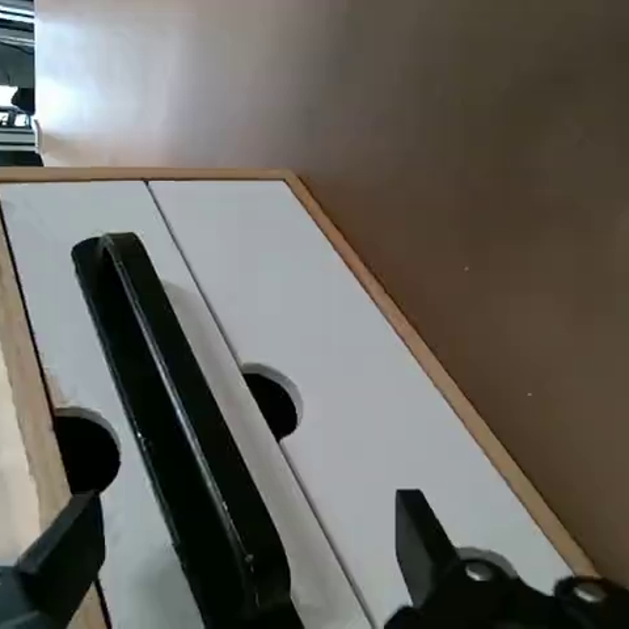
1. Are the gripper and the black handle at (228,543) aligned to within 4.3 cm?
Yes
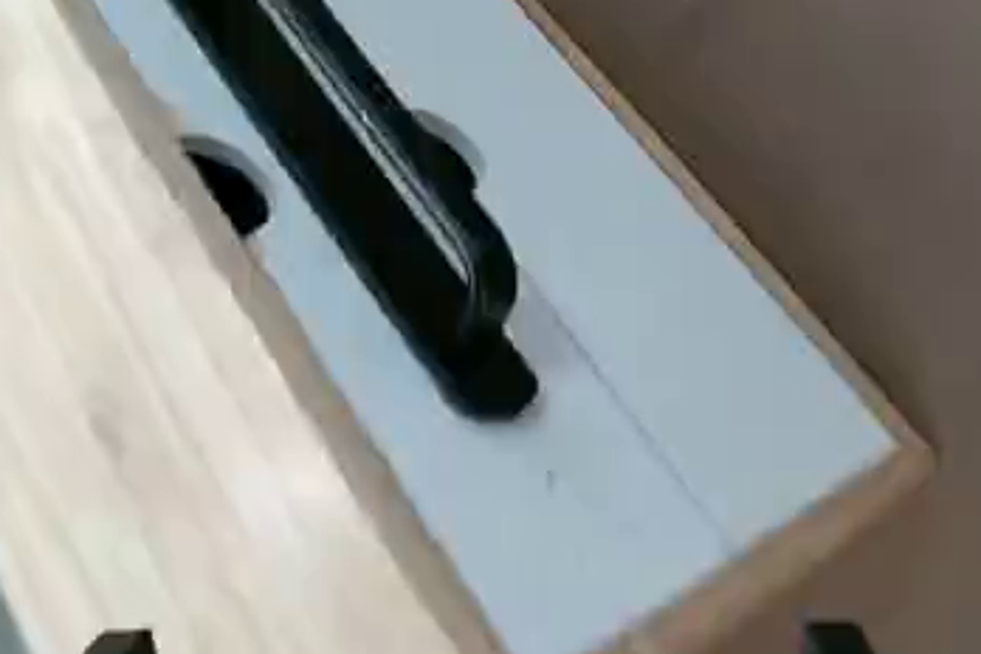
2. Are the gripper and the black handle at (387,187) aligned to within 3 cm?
No
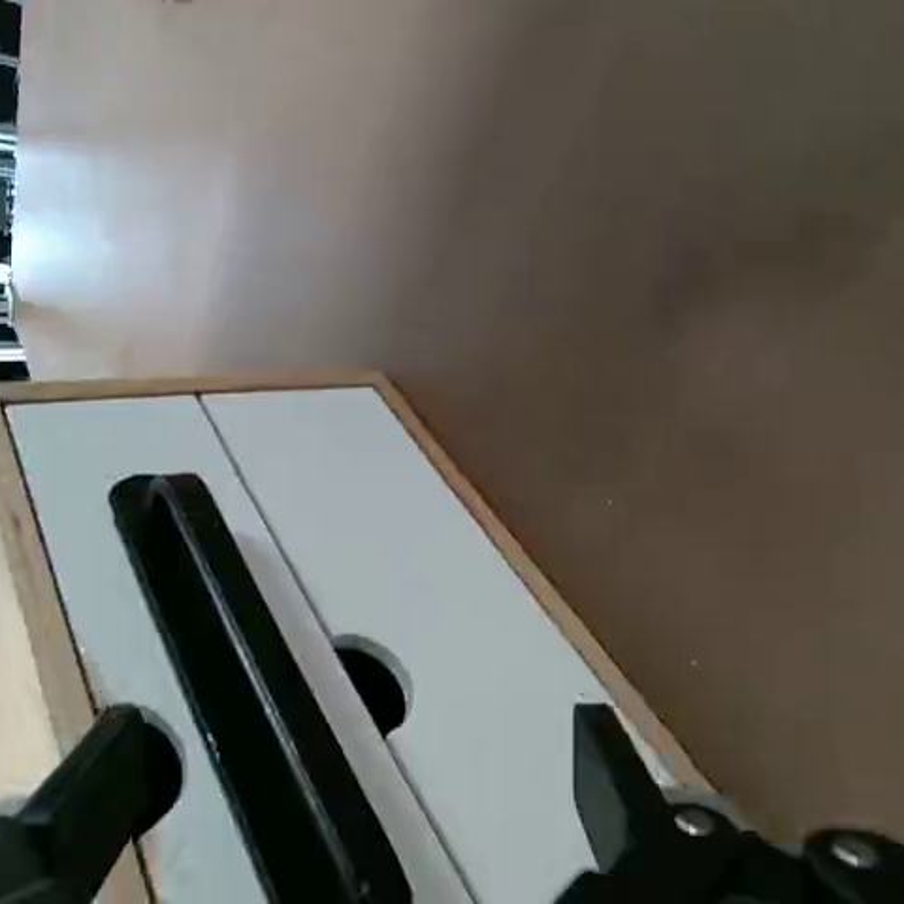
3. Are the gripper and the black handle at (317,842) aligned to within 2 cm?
No
